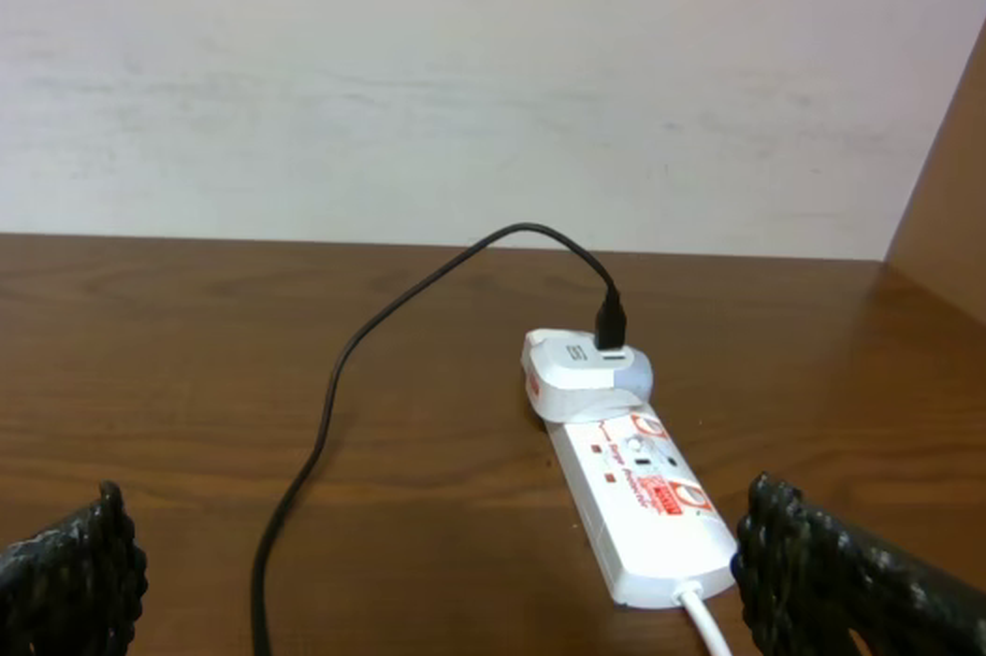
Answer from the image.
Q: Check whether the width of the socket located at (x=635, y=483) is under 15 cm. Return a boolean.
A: true
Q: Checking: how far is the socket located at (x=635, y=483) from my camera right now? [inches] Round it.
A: Approximately 12 in.
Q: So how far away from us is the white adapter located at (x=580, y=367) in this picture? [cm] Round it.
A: It's about 34 cm away.
